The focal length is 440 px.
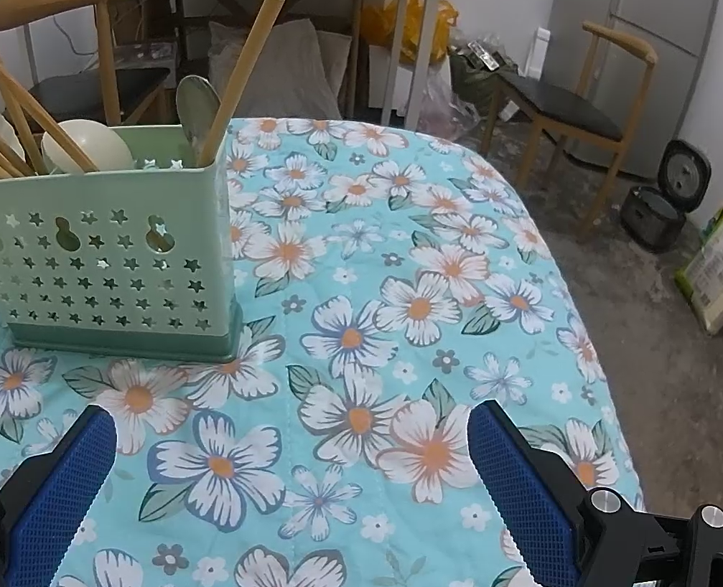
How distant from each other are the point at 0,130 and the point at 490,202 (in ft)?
1.489

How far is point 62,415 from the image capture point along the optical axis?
0.736ft

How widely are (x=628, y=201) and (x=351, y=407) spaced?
5.448ft

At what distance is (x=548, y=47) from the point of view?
1.885 meters

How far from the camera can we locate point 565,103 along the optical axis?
1.181 meters

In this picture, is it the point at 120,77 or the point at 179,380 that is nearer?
the point at 179,380

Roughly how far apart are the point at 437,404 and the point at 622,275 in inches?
51.80

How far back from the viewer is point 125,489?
203 millimetres

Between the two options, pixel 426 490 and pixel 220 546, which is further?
pixel 426 490

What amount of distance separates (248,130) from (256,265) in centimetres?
21.1

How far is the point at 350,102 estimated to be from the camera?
5.356 feet

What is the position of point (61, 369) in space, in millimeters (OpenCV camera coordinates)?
(-201, 54, 247)

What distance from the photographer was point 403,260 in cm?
35.9

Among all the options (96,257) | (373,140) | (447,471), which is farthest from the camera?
(373,140)

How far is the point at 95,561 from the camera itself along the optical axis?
169 millimetres

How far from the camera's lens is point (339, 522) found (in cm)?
21.3

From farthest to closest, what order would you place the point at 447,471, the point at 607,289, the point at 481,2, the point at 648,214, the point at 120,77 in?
1. the point at 481,2
2. the point at 648,214
3. the point at 607,289
4. the point at 120,77
5. the point at 447,471

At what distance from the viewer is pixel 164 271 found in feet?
0.756

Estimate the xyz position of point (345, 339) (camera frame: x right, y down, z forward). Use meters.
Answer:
(-0.011, 0.031, 0.302)

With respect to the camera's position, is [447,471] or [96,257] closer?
[96,257]

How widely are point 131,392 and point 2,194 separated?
14.6 centimetres

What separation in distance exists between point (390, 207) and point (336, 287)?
126 millimetres

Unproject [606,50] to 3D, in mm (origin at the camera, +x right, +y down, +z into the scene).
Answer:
(1088, -1008, 1465)
